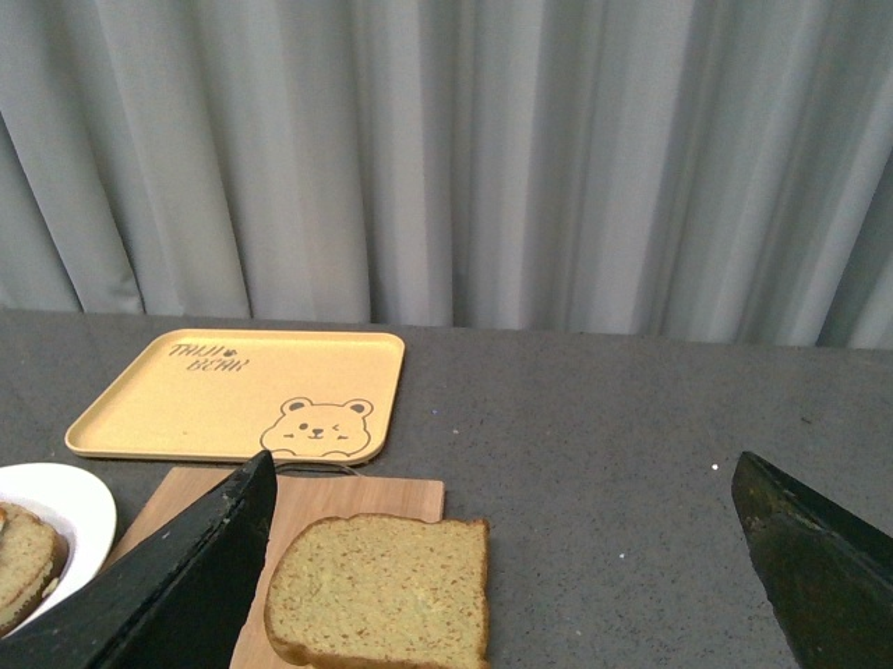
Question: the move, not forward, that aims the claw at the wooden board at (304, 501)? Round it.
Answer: Just 0.12 m left and 0.27 m down.

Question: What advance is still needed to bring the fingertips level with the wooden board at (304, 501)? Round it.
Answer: 0.25 m forward.

